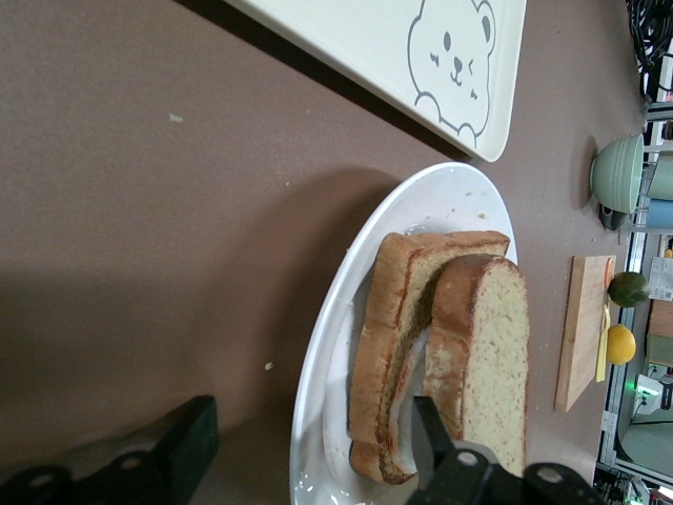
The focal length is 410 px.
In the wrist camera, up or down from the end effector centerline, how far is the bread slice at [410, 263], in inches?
Up by 2.3 in
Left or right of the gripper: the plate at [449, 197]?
Right
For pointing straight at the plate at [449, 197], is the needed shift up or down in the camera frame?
Up
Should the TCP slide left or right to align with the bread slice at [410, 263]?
Right
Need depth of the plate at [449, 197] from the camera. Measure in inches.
8.4 in
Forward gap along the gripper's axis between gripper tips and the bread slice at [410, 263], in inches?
0.5 in
